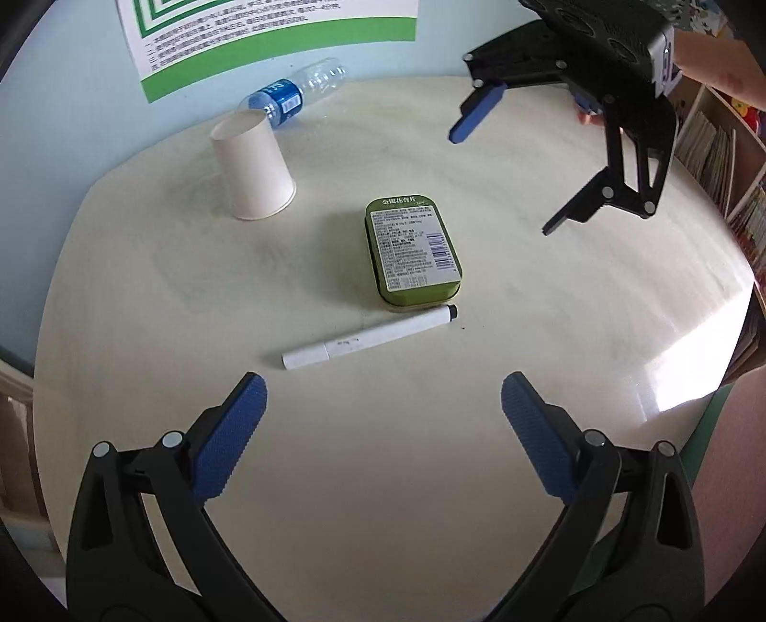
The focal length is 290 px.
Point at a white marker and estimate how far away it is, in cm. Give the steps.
Position in the image: (369, 337)
Edge pixels: (281, 363), (456, 311)
Size in the image = sqrt((456 - 281)^2 + (363 - 311)^2) = 183 px
Actual size ≈ 12.8 cm
Depth = focal length * actual size / size in the image = 290 * 12.8 / 183 = 20.3 cm
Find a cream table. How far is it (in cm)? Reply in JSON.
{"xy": [383, 479], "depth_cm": 15.7}
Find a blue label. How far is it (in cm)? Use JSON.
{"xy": [292, 97], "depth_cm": 30.6}
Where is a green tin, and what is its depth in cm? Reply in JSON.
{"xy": [412, 249], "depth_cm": 20.9}
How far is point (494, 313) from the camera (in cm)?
21.1
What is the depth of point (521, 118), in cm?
36.8
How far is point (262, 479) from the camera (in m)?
0.15
